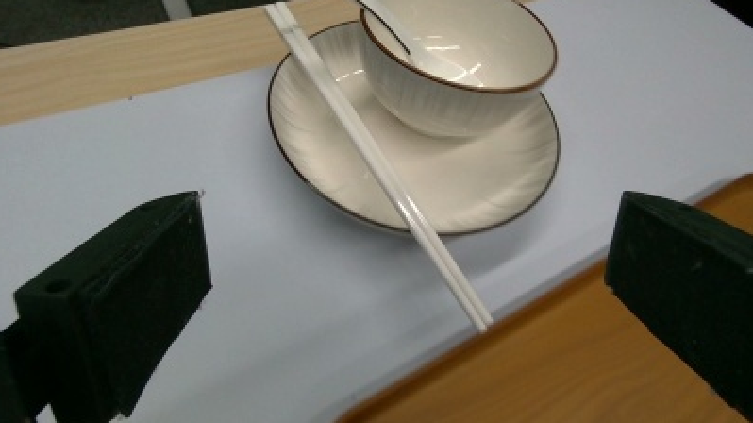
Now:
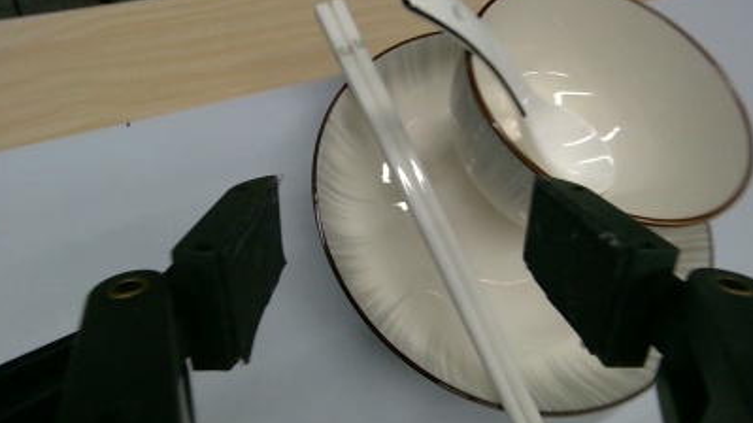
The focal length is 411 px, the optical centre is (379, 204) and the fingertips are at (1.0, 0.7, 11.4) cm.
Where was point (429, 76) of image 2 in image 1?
[351, 51]
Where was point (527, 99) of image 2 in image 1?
[412, 47]
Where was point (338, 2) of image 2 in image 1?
[280, 3]
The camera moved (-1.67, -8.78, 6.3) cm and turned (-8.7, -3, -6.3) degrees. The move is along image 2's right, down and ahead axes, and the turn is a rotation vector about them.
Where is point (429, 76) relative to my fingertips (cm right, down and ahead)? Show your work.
In image 1: (351, 51)
Lens distortion: small
Without the rotation = (351, 51) rotated by (8.7, 3, 6.3) degrees = (393, -26)
Shift in y = -26 - 76 = -102 px
Pixels from centre = -26 - 204 = -230 px
Depth = (focal length × move down - pixels from centre × move ahead) / shift = (411 × (-8.78) - (-230) × 6.3) / (-102) = (-3608.58 - (-1449)) / (-102) = -2159.58 / (-102) = 21.2 cm
Right of the camera = (x - centre x) × depth / focal length = (429 - 379) × 21.2 / 411 = 2.6 cm
Down from the camera = (y - centre y) × depth / focal length = (76 - 204) × 21.2 / 411 = -6.6 cm
Offset = (right, down, depth) - fingertips = (2.6, -6.6, 21.2) - (1.0, 0.7, 11.4) = (1.6, -7.3, 9.8) cm
Between the fingers? no
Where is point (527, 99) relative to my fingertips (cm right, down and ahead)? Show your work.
In image 1: (412, 47)
Lens distortion: small
Without the rotation = (412, 47) rotated by (8.7, 3, 6.3) degrees = (459, -25)
Shift in y = -25 - 99 = -124 px
Pixels from centre = -25 - 204 = -229 px
Depth = (focal length × move down - pixels from centre × move ahead) / shift = (411 × (-8.78) - (-229) × 6.3) / (-124) = (-3608.58 - (-1442.7)) / (-124) = -2165.88 / (-124) = 17.5 cm
Right of the camera = (x - centre x) × depth / focal length = (527 - 379) × 17.5 / 411 = 6.3 cm
Down from the camera = (y - centre y) × depth / focal length = (99 - 204) × 17.5 / 411 = -4.5 cm
Offset = (right, down, depth) - fingertips = (6.3, -4.5, 17.5) - (1.0, 0.7, 11.4) = (5.3, -5.2, 6.1) cm
Between the fingers? no
